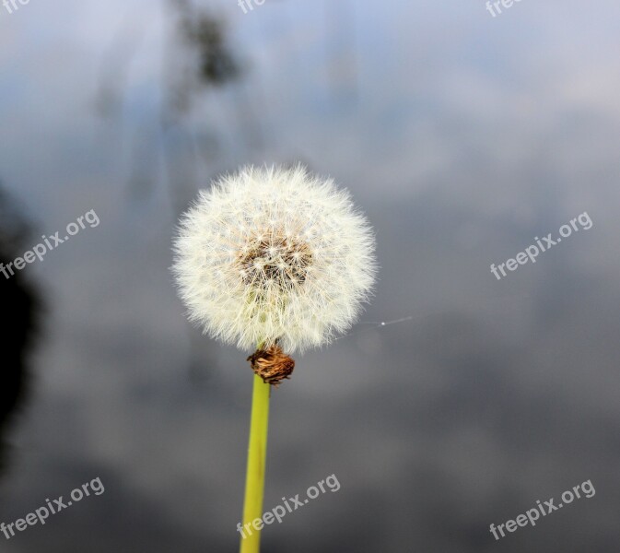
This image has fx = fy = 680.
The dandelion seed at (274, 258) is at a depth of 15.2 centimeters.
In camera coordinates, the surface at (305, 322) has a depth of 15.3 centimeters.
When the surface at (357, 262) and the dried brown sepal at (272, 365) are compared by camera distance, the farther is the surface at (357, 262).
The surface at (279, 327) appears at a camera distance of 14.9 centimeters.
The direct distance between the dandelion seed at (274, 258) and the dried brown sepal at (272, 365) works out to 2.6 centimeters.
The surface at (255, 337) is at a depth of 14.9 centimeters.
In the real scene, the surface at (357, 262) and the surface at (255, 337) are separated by 3.3 centimeters, point to point.
